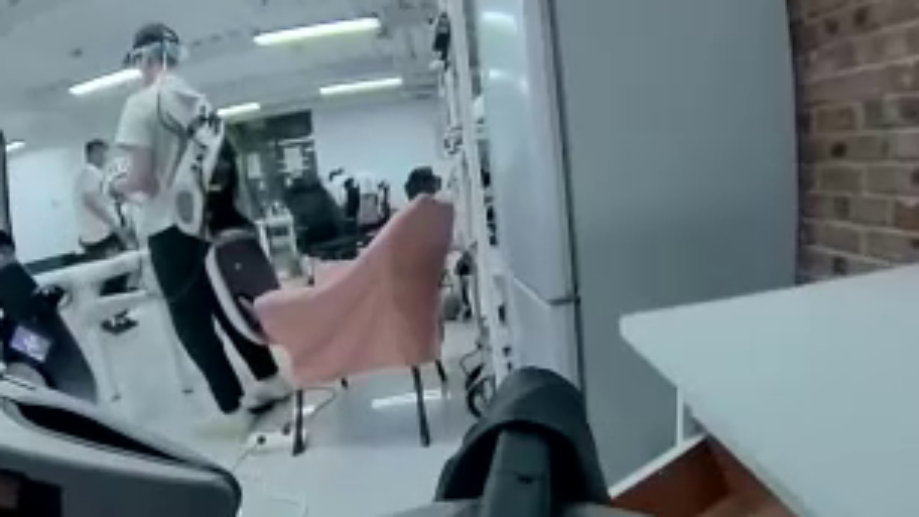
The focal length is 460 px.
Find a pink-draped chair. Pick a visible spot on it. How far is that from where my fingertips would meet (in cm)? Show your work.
Where the fingertips would meet: pixel (490, 492), depth: about 10.7 cm
Pink-draped chair: pixel (361, 294), depth: about 144.2 cm
Ahead = object depth - fingertip depth = 144.2 - 10.7 = 133.5 cm
Right of the fingertips: about -50.5 cm
Down from the fingertips: about 0.2 cm
Straight-line distance = sqrt(ahead^2 + right^2 + down^2) = sqrt(133.5^2 + (-50.5)^2 + 0.2^2) = 142.7 cm
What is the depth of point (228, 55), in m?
3.44
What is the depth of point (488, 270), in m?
1.32
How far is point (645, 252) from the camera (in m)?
0.78
